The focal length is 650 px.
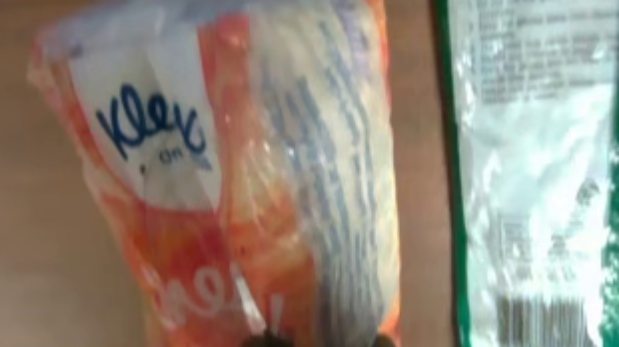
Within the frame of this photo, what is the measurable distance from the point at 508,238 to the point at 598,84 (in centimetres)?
6.9

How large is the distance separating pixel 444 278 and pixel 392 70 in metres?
0.09

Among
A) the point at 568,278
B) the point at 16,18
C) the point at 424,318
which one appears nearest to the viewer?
the point at 16,18

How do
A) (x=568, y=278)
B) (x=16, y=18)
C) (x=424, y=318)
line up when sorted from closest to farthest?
(x=16, y=18), (x=568, y=278), (x=424, y=318)

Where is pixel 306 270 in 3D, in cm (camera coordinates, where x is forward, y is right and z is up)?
(8.1, 0.0, -1.2)

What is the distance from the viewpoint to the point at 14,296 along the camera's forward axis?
0.28 metres

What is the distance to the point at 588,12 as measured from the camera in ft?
0.65

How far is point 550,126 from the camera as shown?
22.1 centimetres

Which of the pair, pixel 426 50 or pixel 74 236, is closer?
pixel 426 50

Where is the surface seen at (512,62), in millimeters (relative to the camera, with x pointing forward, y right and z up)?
(213, 67, 37)

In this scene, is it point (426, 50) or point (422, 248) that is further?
point (422, 248)

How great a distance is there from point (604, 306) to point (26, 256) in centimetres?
22.9

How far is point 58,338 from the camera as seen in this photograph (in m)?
0.29

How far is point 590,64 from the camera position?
0.21 m

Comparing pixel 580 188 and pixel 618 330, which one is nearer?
pixel 580 188

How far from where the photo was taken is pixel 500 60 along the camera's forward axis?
21.4 centimetres

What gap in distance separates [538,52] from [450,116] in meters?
0.04

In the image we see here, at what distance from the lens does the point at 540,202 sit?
23.7 centimetres

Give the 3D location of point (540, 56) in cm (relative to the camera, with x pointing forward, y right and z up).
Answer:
(21.0, 7.6, 3.8)

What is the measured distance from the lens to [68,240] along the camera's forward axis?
0.858 feet

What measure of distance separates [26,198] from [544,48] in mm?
198

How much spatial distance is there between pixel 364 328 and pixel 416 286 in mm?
187

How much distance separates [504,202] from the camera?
0.24 m
